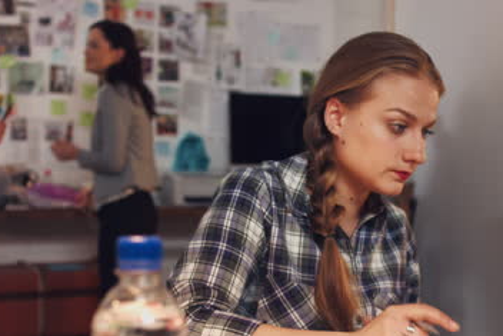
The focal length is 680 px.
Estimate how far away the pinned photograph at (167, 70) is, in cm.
355.7
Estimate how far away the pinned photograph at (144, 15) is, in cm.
350.4
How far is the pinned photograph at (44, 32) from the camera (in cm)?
335.0
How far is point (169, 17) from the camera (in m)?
3.549
